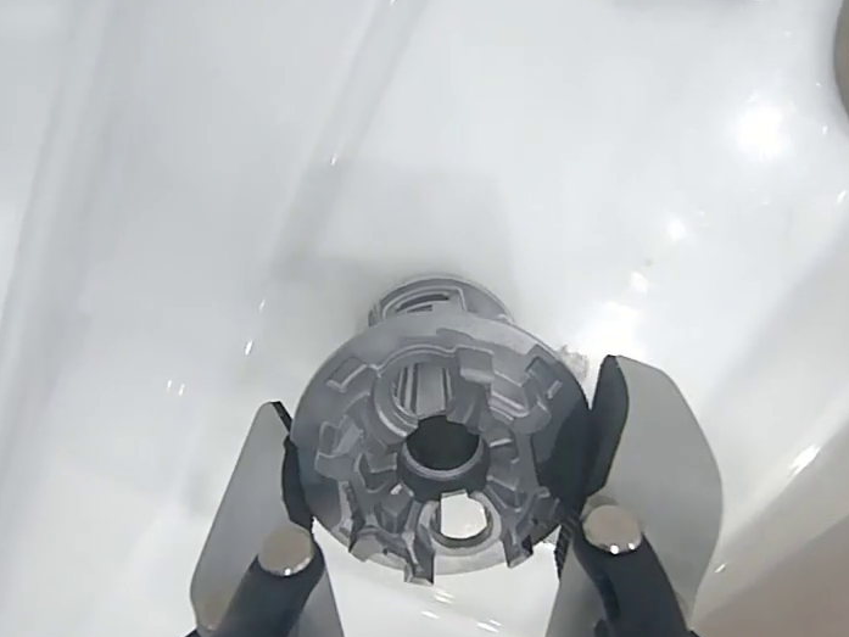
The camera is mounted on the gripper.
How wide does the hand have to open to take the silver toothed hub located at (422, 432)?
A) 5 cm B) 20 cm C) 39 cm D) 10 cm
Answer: A)
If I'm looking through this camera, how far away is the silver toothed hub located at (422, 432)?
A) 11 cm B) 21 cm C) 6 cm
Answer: A)
